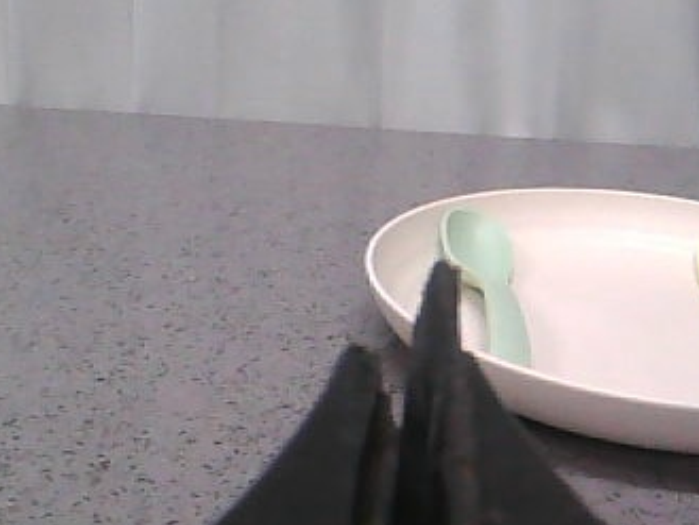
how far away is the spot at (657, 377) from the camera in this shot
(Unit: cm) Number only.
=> 39.0
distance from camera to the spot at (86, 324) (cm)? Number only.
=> 42.4
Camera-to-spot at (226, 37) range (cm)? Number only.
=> 74.6
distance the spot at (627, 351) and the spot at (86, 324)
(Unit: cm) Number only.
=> 21.5
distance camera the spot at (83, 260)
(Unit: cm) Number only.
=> 49.0
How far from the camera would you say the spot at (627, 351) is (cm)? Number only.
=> 41.0
